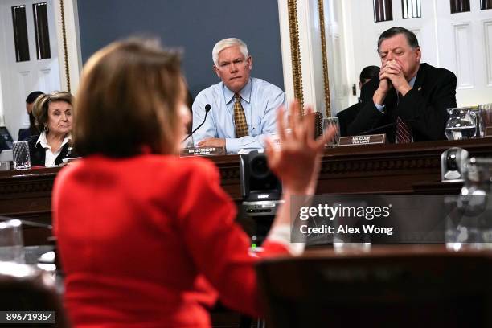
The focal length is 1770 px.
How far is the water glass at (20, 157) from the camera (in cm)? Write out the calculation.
Opposite edges: (20, 141), (22, 169)
True size parallel to the image plane ≈ 13.8 cm
Size in pixels = √((22 − 20)² + (169 − 141)²) = 28 px
Depth = focal length × true size / size in pixels = 1770 × 13.8 / 28 = 872.4 cm
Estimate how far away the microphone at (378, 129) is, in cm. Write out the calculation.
Opposite edges: (361, 134), (396, 123)
True size parallel to the image plane ≈ 16.3 cm
Size in pixels = √((396 − 361)² + (134 − 123)²) = 37 px
Depth = focal length × true size / size in pixels = 1770 × 16.3 / 37 = 779.8 cm
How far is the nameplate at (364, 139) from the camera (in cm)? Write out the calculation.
Opposite edges: (339, 141), (385, 138)
True size parallel to the image plane ≈ 20.0 cm
Size in pixels = √((385 − 339)² + (141 − 138)²) = 46 px
Depth = focal length × true size / size in pixels = 1770 × 20.0 / 46 = 769.6 cm
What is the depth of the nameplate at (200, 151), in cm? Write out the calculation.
Opposite edges: (182, 151), (225, 150)
True size parallel to the image plane ≈ 20.0 cm
Size in pixels = √((225 − 182)² + (151 − 150)²) = 43 px
Depth = focal length × true size / size in pixels = 1770 × 20.0 / 43 = 823.3 cm
